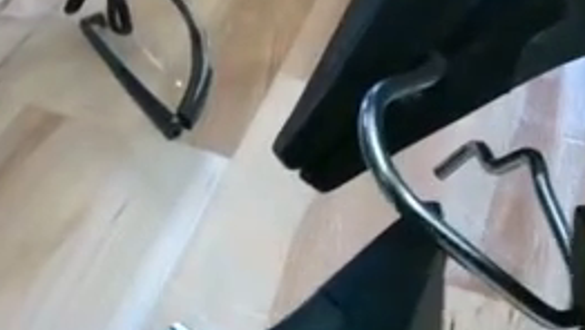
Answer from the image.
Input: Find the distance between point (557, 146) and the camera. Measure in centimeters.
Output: 32.3 cm
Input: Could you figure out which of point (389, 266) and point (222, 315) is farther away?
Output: Point (222, 315)
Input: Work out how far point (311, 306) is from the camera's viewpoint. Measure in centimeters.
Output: 7.4 cm
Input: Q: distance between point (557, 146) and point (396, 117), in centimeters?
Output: 23.3 cm
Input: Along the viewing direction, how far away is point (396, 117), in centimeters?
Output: 11.6 cm
